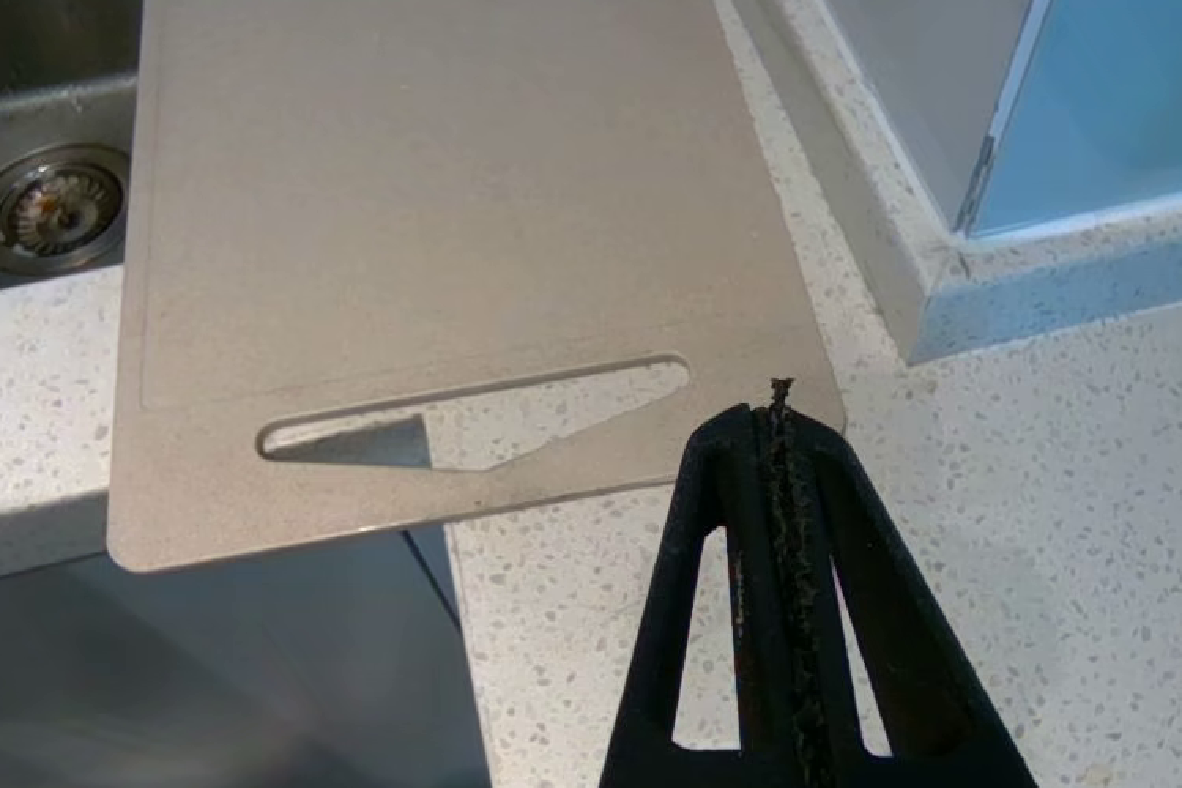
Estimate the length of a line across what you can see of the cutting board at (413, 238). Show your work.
Real span: about 24.3 cm
Opposite edges: (128, 238), (788, 238)
Apparent span = 788 - 128 = 660 px
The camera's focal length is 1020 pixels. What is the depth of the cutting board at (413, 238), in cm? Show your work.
Depth = focal length * real span / apparent span = 1020 * 24.3 / 660 = 37.6 cm
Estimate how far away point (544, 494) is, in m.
0.309
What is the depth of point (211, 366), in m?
0.343
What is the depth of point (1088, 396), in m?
0.318
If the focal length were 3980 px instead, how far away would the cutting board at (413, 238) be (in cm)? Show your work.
Depth = focal length * real span / apparent span = 3980 * 24.3 / 660 = 146.5 cm
